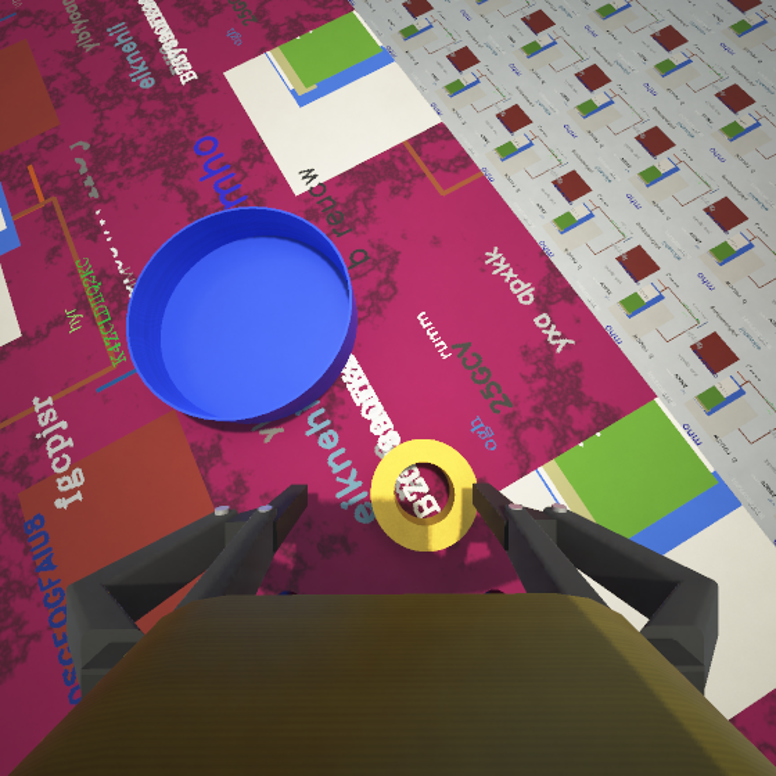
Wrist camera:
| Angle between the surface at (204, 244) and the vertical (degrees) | 2 |
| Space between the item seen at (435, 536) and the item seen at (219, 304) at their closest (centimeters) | 5.5 |
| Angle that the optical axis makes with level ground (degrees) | 78 |
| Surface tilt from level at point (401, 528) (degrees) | 1 |
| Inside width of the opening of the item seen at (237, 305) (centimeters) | 13.3 |
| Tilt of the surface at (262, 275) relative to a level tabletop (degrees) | 0 |
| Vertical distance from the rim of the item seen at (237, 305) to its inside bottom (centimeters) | 2.4 |
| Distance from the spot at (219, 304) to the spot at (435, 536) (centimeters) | 20.0 |
